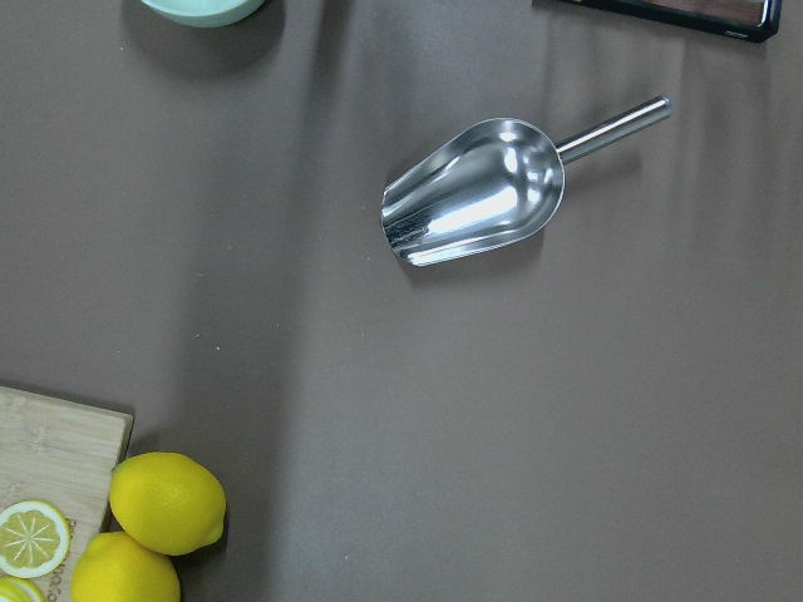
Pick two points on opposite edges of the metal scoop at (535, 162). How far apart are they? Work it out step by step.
Physical size: about 24.3 cm
Opposite edges: (386, 238), (667, 97)
Apparent size = sqrt((667 - 386)^2 + (238 - 97)^2) = 314 px
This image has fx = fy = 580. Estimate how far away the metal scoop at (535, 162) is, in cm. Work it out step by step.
Distance from the camera = focal length * physical size / apparent size = 580 * 24.3 / 314 = 44.9 cm
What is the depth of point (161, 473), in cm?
42.1
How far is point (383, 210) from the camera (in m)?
0.480
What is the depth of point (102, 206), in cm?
47.7
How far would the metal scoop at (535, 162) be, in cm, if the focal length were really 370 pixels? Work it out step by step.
Distance from the camera = focal length * physical size / apparent size = 370 * 24.3 / 314 = 28.6 cm
